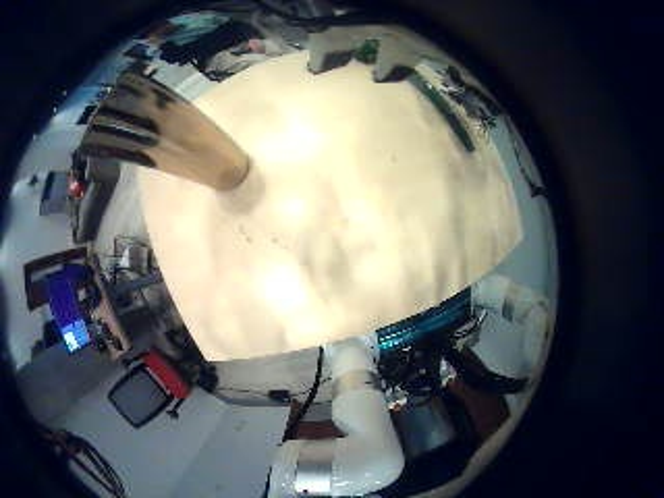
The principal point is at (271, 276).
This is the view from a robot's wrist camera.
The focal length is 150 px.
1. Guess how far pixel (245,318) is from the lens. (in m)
Maybe 0.36 m.
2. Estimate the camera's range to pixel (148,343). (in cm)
144 cm.
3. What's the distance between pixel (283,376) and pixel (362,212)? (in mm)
Around 1463 mm.
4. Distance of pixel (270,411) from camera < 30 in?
No
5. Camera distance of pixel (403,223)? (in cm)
About 23 cm from the camera.
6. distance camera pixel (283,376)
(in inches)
That's 50 in.
